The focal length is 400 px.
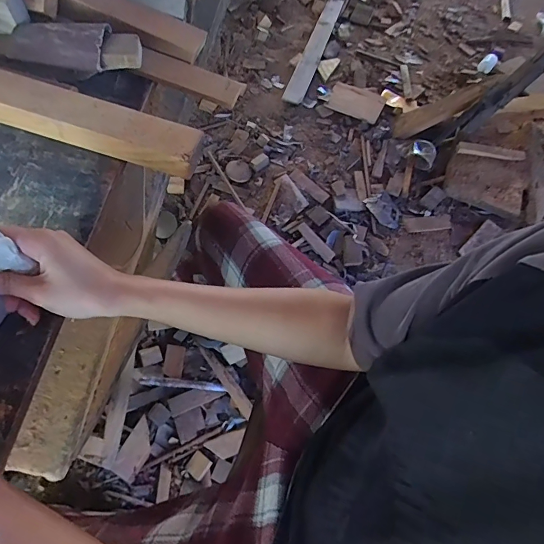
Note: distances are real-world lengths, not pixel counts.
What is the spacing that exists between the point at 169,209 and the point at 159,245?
130 millimetres

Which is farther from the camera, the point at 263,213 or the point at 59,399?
the point at 263,213

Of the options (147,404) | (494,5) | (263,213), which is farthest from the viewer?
(494,5)

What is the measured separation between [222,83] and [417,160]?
103.0 centimetres

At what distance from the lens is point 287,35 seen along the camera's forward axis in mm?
1624

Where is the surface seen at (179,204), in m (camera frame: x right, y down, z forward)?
(-0.298, -0.217, 1.263)

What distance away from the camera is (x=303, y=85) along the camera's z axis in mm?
1458

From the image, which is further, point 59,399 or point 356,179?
point 356,179

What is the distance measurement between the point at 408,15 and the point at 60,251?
2.022 m

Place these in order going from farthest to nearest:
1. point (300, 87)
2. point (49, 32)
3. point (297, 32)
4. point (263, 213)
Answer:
point (297, 32) → point (300, 87) → point (263, 213) → point (49, 32)

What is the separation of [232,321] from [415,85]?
151.3 cm

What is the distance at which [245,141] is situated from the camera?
1356 millimetres

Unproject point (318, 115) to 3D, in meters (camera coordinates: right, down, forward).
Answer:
(0.164, -0.555, 1.412)

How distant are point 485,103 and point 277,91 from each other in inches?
27.04

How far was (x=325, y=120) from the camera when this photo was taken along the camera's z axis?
141.3 centimetres

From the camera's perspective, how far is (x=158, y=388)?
1.008 m

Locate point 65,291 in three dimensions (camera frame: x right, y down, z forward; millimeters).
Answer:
(-167, 16, 319)

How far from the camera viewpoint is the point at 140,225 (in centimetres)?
51.0

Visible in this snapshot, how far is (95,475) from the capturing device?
93.2 centimetres

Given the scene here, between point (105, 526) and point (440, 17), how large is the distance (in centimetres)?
223.1

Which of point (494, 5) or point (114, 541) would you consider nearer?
point (114, 541)

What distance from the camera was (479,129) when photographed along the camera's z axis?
1.343 metres

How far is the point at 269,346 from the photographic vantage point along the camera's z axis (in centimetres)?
40.5
